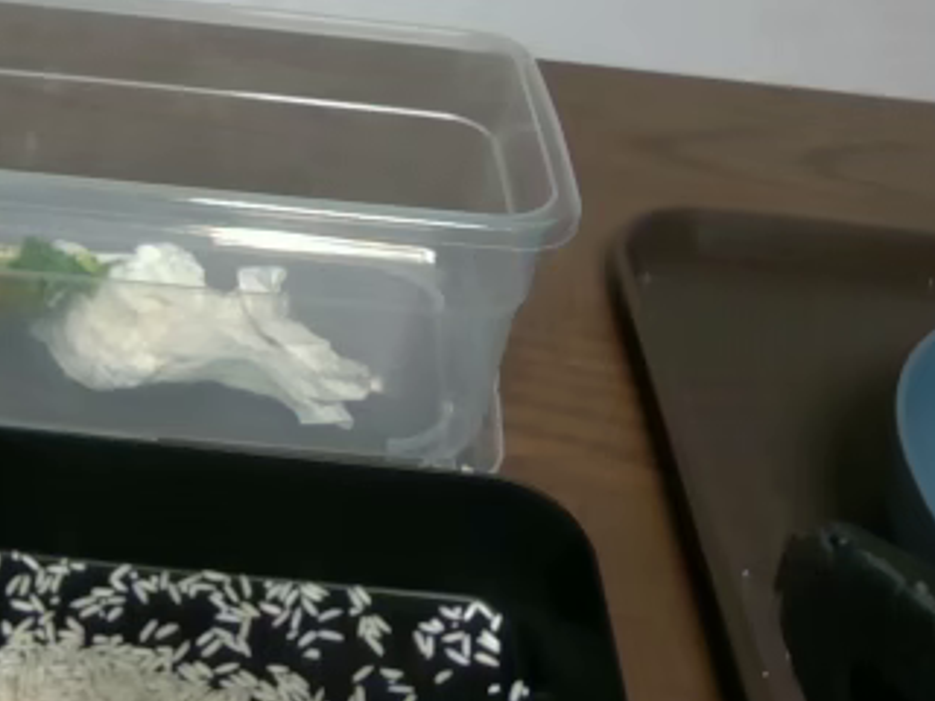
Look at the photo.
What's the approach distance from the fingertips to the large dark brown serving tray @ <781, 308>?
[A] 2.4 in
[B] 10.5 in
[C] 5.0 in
[B]
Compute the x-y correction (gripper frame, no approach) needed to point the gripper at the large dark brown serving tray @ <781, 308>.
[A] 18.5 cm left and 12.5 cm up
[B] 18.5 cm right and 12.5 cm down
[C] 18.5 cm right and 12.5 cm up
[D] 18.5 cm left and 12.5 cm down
[B]
